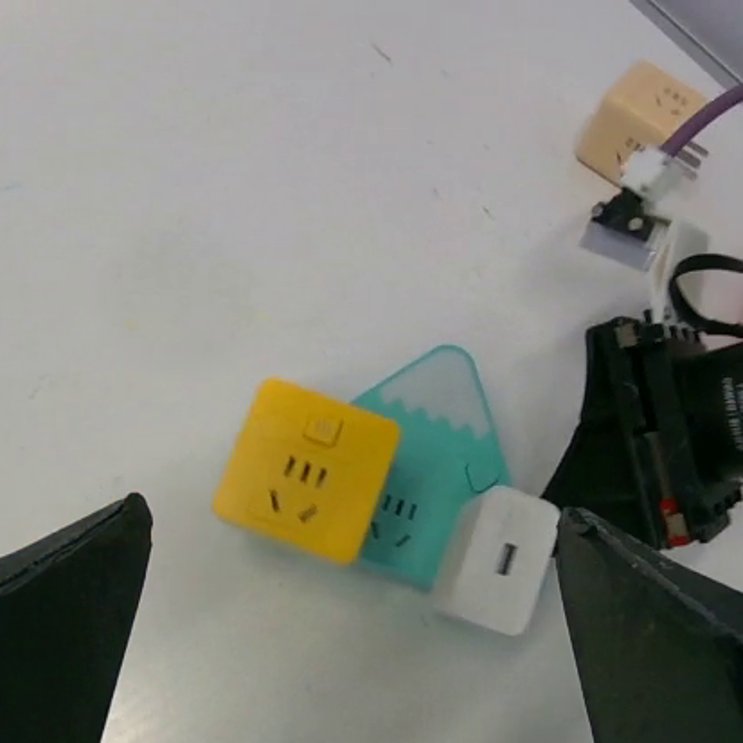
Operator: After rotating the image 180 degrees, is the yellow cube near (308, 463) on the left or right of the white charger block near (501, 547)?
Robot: right
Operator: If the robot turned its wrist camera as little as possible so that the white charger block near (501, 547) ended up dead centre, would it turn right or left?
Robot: right
